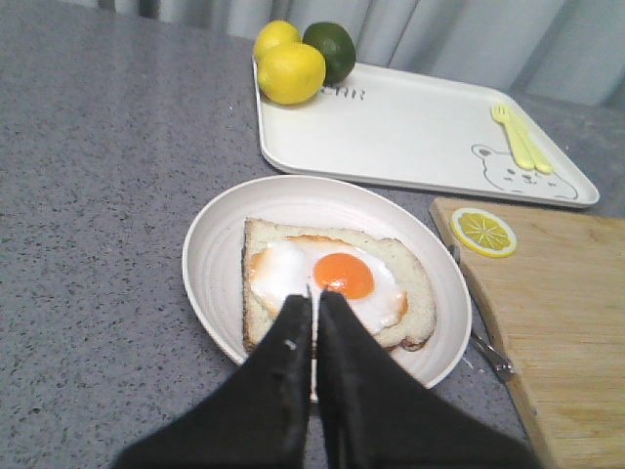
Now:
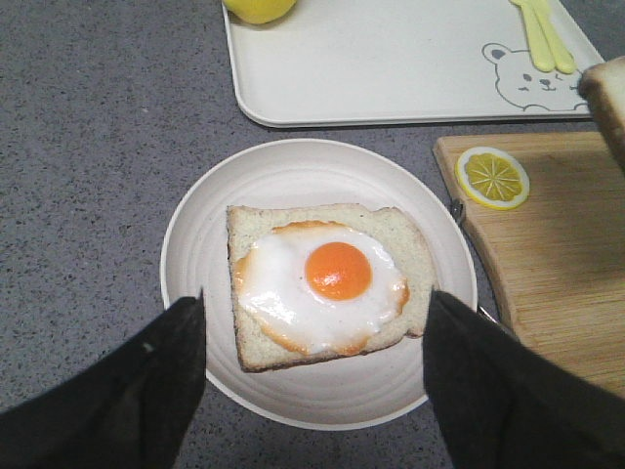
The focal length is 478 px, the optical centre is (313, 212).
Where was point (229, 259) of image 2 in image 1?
[242, 260]
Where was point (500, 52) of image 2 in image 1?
[486, 151]
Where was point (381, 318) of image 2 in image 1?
[382, 321]
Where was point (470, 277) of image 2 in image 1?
[465, 303]
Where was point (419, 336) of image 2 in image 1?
[416, 346]
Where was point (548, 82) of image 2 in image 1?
[529, 177]
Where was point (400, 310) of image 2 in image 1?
[400, 318]
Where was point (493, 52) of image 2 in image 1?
[481, 150]
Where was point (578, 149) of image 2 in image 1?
[559, 223]
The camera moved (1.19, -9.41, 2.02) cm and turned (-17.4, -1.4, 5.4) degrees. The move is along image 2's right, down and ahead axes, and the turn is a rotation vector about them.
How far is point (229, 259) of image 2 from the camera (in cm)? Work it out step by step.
Match in image 1: (242, 260)
Lens distortion: small
Corrected for the turn = (242, 260) rotated by (17.4, 1.4, -5.4) degrees = (251, 120)
Parallax in y = 120 - 259 = -139 px
Pixels from centre = 120 - 212 = -92 px
Depth = (focal length × move down - pixels from centre × move ahead) / parallax = (478 × (-9.41) - (-92) × 2.02) / (-139) = (-4497.98 - (-185.84)) / (-139) = -4312.14 / (-139) = 31.0 cm
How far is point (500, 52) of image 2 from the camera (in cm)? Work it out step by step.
Match in image 1: (486, 151)
Lens distortion: small
Corrected for the turn = (486, 151) rotated by (17.4, 1.4, -5.4) degrees = (503, -28)
Parallax in y = -28 - 52 = -80 px
Pixels from centre = -28 - 212 = -240 px
Depth = (focal length × move down - pixels from centre × move ahead) / parallax = (478 × (-9.41) - (-240) × 2.02) / (-80) = (-4497.98 - (-484.8)) / (-80) = -4013.18 / (-80) = 50.2 cm
